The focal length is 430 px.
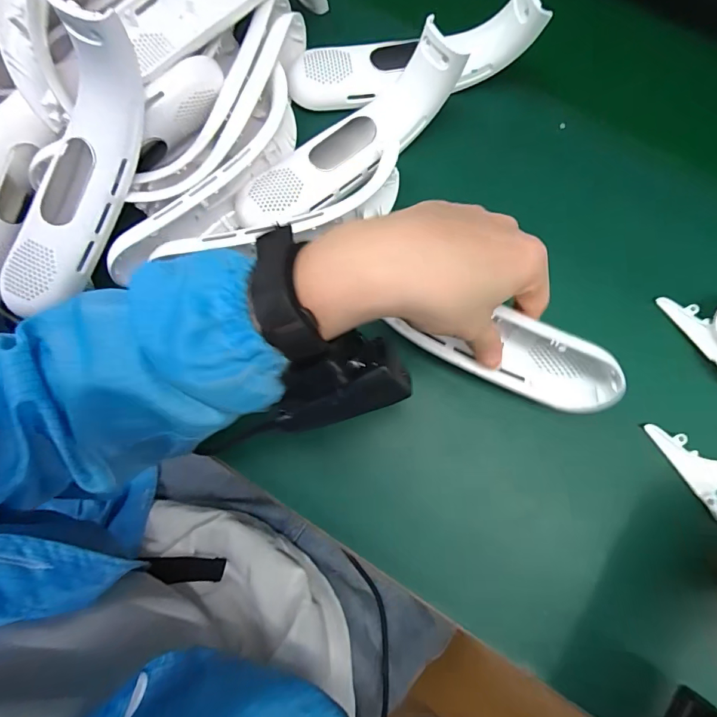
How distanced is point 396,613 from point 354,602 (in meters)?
0.045

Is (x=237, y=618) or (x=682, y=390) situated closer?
(x=682, y=390)

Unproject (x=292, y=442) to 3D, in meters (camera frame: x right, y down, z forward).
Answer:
(-0.047, 0.059, 0.310)

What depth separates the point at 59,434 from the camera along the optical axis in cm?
23.6

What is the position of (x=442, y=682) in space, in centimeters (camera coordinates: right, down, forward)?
(9.9, 38.0, 51.5)

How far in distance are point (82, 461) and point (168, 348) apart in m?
0.104

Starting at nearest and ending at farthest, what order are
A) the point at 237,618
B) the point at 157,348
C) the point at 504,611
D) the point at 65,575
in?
the point at 157,348 < the point at 65,575 < the point at 504,611 < the point at 237,618

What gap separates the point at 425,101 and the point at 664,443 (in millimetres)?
303

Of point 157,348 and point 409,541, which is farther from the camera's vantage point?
point 409,541

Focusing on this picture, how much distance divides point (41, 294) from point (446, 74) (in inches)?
12.72

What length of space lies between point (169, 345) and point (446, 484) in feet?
0.675

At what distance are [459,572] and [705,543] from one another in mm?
162

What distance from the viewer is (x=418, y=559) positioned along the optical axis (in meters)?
0.293

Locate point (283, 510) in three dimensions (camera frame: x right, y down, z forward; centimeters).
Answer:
(-7.9, 16.1, 46.8)

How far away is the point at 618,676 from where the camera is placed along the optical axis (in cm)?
27.1

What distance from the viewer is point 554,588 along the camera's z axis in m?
0.287

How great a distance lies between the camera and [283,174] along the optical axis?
0.324m

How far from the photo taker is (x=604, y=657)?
0.898 feet

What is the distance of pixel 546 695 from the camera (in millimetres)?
481

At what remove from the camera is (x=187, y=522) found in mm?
414

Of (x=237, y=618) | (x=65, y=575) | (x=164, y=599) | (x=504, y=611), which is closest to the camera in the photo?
(x=65, y=575)

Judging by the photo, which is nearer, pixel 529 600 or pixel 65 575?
pixel 65 575

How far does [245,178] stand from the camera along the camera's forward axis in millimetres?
332
